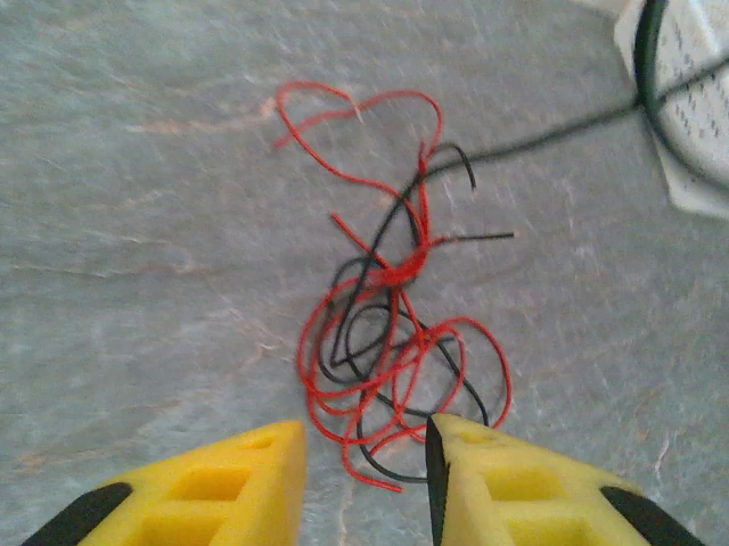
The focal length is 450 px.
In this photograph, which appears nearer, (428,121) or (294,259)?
(294,259)

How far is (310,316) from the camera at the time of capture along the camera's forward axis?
0.959 ft

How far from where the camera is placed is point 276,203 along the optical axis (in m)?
0.312

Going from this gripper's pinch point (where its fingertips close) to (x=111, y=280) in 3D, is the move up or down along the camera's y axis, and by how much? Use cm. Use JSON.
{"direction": "up", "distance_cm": 3.1}

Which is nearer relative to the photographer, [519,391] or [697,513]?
[519,391]

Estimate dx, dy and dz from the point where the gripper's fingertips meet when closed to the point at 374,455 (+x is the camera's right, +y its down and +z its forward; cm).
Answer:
(0.8, 7.8, 18.4)

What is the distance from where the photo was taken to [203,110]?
315 mm

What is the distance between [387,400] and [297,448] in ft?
0.699

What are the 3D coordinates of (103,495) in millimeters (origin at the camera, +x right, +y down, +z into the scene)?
(-36, 31, 63)

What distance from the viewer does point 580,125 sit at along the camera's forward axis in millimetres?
489

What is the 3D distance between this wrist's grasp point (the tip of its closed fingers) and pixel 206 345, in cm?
19.2

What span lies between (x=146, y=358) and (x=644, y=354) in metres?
0.407

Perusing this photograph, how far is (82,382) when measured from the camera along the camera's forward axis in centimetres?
23.2

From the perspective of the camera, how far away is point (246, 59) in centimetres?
34.6

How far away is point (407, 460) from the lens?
11.20 inches

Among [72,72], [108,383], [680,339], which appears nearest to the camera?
[108,383]

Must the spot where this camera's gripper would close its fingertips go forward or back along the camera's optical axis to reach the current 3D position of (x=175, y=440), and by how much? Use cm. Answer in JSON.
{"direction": "forward", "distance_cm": 14.6}

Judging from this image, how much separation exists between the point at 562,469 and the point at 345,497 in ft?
0.732

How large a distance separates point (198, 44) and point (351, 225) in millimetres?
178

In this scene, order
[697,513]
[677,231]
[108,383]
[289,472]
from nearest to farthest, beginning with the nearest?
[289,472] → [108,383] → [697,513] → [677,231]

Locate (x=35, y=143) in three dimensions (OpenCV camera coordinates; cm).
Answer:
(-19.2, -7.8, 26.4)

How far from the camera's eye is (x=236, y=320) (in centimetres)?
27.4

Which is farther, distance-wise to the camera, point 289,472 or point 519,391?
point 519,391

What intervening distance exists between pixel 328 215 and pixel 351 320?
79 millimetres

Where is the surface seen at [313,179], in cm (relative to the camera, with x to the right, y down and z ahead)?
(-3.3, -7.0, 33.1)

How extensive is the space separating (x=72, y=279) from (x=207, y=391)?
3.85 inches

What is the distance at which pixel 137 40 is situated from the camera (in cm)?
31.5
